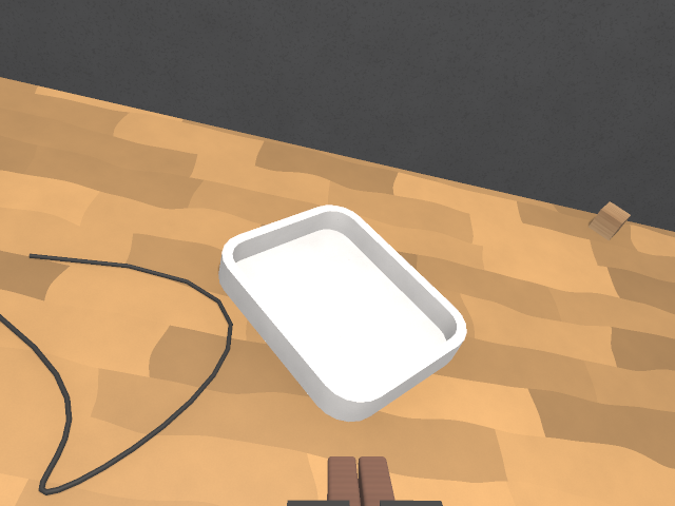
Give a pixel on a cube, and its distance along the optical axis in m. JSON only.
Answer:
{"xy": [609, 220], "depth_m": 0.586}

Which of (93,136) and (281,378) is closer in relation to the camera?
(281,378)

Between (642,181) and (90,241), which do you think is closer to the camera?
(90,241)

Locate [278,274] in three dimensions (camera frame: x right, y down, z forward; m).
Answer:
(-0.045, 0.016, 0.444)

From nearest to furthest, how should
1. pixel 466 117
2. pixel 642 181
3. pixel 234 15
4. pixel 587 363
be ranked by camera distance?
pixel 587 363
pixel 234 15
pixel 466 117
pixel 642 181

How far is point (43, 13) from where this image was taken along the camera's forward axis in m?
0.806

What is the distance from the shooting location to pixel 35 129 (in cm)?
50.0

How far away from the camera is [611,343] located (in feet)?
1.594

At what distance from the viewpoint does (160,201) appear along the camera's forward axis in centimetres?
47.4

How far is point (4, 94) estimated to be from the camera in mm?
523

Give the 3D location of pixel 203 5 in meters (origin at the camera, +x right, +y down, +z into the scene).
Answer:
(-0.182, -0.335, 0.792)

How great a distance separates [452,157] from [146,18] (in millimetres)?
501

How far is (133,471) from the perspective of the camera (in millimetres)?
318

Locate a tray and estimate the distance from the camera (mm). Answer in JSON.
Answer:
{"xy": [341, 309], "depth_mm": 435}

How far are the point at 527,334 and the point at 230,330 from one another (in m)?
0.237

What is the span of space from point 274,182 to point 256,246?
3.93 inches

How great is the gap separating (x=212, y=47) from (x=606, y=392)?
0.675 metres

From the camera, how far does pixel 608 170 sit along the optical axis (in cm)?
95.2

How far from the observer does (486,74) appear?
0.845 metres
